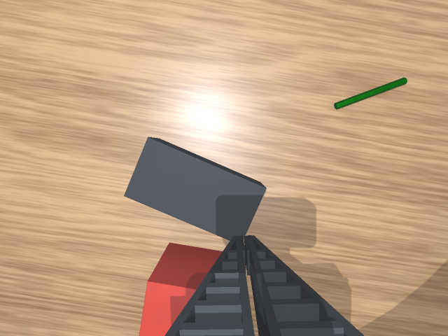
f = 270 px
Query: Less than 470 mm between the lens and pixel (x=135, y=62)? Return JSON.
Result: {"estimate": true}
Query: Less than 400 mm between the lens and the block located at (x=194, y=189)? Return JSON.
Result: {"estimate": true}
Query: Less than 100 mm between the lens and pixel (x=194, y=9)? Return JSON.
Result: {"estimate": false}
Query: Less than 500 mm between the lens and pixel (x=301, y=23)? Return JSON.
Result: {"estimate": true}
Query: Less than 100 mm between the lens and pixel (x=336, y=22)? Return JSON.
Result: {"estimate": false}
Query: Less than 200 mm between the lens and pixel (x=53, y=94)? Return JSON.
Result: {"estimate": false}
